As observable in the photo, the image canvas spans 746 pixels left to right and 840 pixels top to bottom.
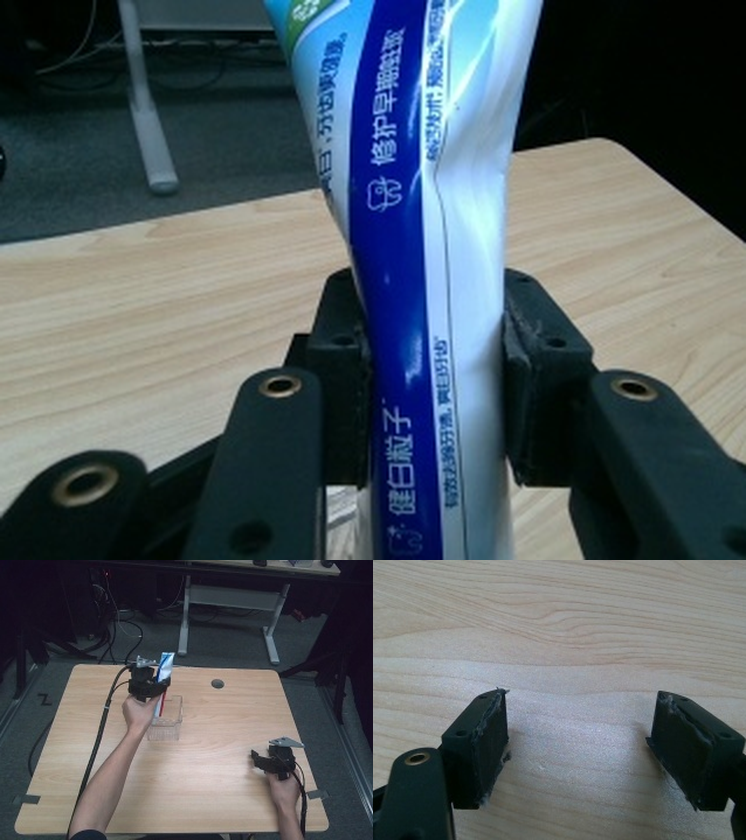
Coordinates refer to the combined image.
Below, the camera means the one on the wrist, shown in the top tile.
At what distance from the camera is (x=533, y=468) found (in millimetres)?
80

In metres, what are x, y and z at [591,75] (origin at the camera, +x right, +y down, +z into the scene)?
(0.510, -0.478, 1.174)

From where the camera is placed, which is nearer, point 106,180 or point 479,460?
point 479,460

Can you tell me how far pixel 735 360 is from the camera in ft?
1.137

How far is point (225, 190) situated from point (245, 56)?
2.378ft

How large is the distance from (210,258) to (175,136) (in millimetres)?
1233

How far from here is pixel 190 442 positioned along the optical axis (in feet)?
0.816

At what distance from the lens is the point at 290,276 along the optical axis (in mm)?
330

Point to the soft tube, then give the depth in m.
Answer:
(431,234), 0.079 m

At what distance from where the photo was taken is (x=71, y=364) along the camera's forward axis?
0.869ft

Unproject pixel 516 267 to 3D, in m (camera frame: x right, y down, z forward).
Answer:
(0.106, -0.009, 0.372)

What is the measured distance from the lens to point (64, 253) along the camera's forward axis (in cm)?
31.1

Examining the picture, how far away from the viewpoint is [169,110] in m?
1.487

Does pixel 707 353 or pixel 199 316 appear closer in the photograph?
pixel 199 316

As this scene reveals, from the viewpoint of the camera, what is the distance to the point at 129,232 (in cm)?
33.1

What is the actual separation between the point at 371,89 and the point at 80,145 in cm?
148.7

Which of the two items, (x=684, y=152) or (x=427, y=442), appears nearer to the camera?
(x=427, y=442)

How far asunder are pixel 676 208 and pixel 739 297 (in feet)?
0.343
